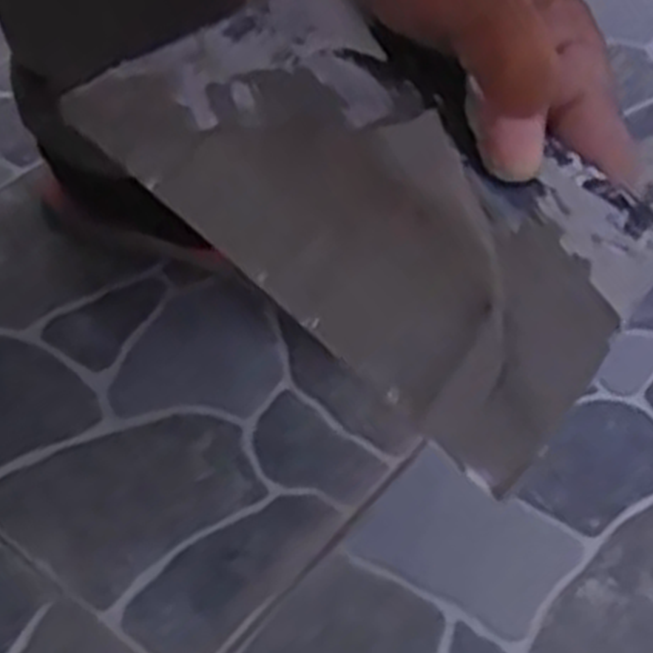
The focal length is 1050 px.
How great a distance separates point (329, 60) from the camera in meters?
0.29

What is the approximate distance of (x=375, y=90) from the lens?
0.28m

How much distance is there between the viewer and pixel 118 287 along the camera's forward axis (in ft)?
1.89

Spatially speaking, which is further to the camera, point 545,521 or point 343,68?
point 545,521

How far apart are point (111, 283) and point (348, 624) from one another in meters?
0.23

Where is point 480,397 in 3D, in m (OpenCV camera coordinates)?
(0.035, 0.016, 0.239)

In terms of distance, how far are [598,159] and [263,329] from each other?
0.30m

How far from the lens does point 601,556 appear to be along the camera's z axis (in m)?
0.47

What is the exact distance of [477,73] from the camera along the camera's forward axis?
0.27 meters

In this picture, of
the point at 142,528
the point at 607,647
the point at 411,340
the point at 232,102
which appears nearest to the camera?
the point at 411,340

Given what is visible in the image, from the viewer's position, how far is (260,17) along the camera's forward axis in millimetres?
287

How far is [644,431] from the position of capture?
51.8cm

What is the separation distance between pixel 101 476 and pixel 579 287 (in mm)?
311

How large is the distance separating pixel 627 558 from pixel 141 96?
31.8 centimetres

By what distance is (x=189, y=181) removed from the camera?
25.6 centimetres

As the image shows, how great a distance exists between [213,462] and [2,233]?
0.665ft

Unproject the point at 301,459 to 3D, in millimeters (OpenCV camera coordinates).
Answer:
(-12, 64, 508)

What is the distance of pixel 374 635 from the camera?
1.469ft

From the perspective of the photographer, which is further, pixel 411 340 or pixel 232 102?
pixel 232 102

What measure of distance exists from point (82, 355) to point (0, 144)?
0.18 metres

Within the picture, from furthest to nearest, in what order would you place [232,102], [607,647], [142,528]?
[142,528] > [607,647] > [232,102]

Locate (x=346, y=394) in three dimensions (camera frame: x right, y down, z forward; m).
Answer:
(0.010, 0.034, 0.531)
